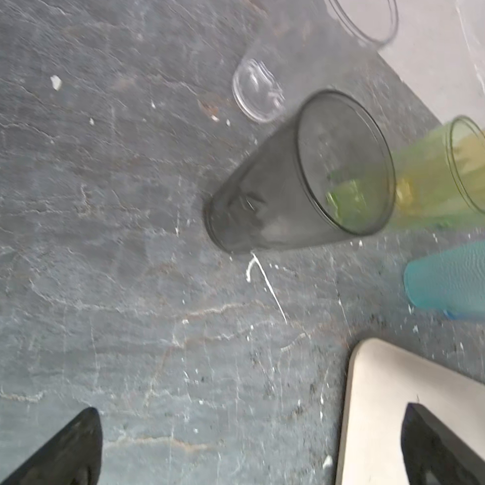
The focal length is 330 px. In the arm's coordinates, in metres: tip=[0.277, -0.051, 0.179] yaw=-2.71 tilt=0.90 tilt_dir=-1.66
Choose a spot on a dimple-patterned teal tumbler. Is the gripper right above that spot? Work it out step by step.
Dimple-patterned teal tumbler: at (473, 279)
Spot straight below the gripper: (118, 378)
Offset right in the picture: about 0.334 m
Offset up in the picture: about 0.082 m
Picture right, in the arm's axes = (cos(yaw), sin(yaw)) = (cos(-2.71), sin(-2.71)) = (-0.908, -0.418)
Picture up, in the arm's axes = (-sin(yaw), cos(yaw)) = (0.418, -0.908)
Move = offset right * picture right + offset up * picture up = 0.334 * (-0.908, -0.418) + 0.082 * (0.418, -0.908) = (-0.269, -0.214) m
Goal = tip + move = (0.277, -0.051) + (-0.269, -0.214) = (0.008, -0.265) m
Distance to move = sqrt((-0.269)^2 + (-0.214)^2) = 0.344 m
Lined up (within 0.02 m)? 0.344 >= 0.02, so no
